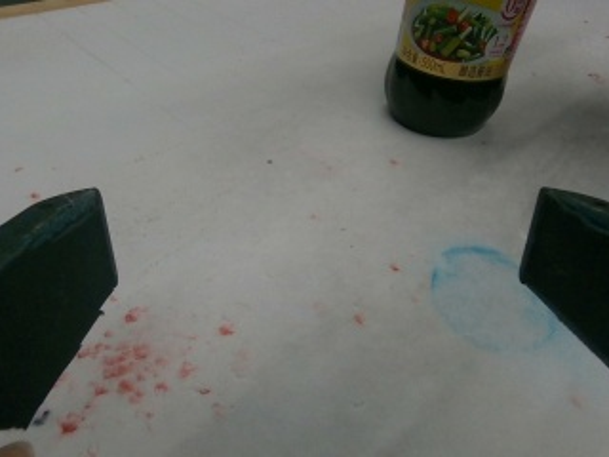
[INFO] estimated 3D distance, pixel (594, 372) to pixel (109, 96) (mm): 273
[INFO] est. distance pixel (571, 303) to the bottle at (450, 65) (mm): 160
[INFO] pixel (39, 235) depth (mm): 63
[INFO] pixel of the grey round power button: Not visible.
